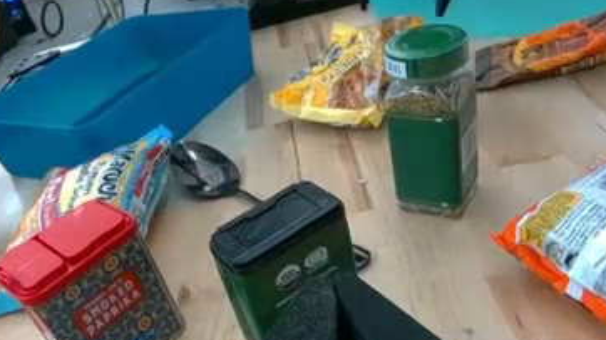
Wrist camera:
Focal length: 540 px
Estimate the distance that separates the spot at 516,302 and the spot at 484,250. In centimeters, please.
Approx. 4.2 cm
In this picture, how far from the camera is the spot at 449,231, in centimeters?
Approx. 33.0 cm
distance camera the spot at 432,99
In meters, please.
Approx. 0.295 m
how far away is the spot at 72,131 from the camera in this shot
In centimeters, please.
Approx. 41.3 cm
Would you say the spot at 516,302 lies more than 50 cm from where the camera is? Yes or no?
No
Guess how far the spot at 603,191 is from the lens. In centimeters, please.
Approx. 26.9 cm
